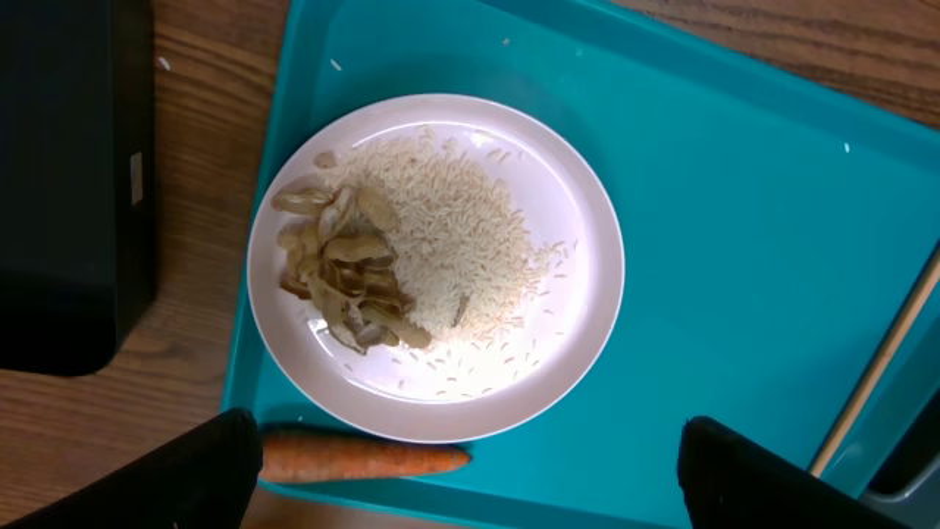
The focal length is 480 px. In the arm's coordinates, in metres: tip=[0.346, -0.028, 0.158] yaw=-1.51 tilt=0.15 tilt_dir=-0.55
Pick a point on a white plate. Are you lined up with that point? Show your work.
White plate: pixel (451, 396)
Going straight down, the gripper lands at: (443, 236)
Error right in the picture ~ 0.004 m
Error up in the picture ~ -0.100 m
Picture right, in the arm's axes = (cos(yaw), sin(yaw)) = (cos(-1.51), sin(-1.51)) = (0.061, -0.998)
Picture up, in the arm's axes = (-sin(yaw), cos(yaw)) = (0.998, 0.061)
Move = error right * picture right + error up * picture up = 0.004 * (0.061, -0.998) + (-0.100) * (0.998, 0.061) = (-0.100, -0.010) m
Goal = tip + move = (0.346, -0.028) + (-0.100, -0.010) = (0.246, -0.038) m
Length of the move = sqrt((-0.100)**2 + (-0.010)**2) = 0.100 m
Lined up (within 0.02 m)? 0.100 >= 0.02, so no
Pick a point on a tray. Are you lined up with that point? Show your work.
Tray: pixel (771, 181)
Going straight down, the gripper lands at: (443, 236)
Error right in the picture ~ 0.175 m
Error up in the picture ~ 0.024 m
Picture right, in the arm's axes = (cos(yaw), sin(yaw)) = (cos(-1.51), sin(-1.51)) = (0.061, -0.998)
Picture up, in the arm's axes = (-sin(yaw), cos(yaw)) = (0.998, 0.061)
Move = error right * picture right + error up * picture up = 0.175 * (0.061, -0.998) + 0.024 * (0.998, 0.061) = (0.035, -0.173) m
Goal = tip + move = (0.346, -0.028) + (0.035, -0.173) = (0.381, -0.201) m
Length of the move = sqrt(0.035**2 + (-0.173)**2) = 0.177 m
Lined up (within 0.02 m)? 0.177 >= 0.02, so no
